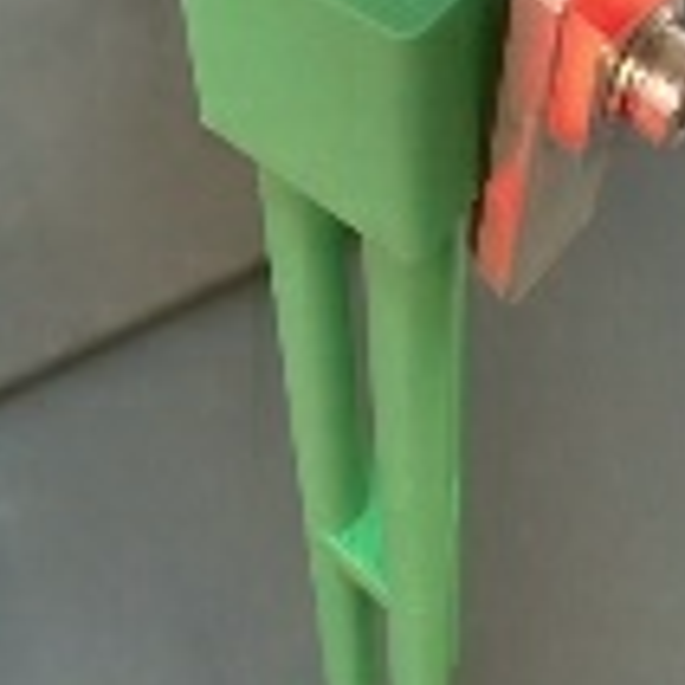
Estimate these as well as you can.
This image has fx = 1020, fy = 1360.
the spot at (x=339, y=597) or the spot at (x=164, y=597) in front - the spot at (x=339, y=597)
estimated depth of the spot at (x=229, y=54) - 5.2 in
estimated depth of the spot at (x=520, y=546) - 11.7 in
farther from viewpoint the spot at (x=591, y=649) vs the spot at (x=261, y=248) - the spot at (x=261, y=248)
depth at the spot at (x=681, y=533) - 11.7 in
measured distance the spot at (x=681, y=533) to the spot at (x=339, y=597) - 5.5 in
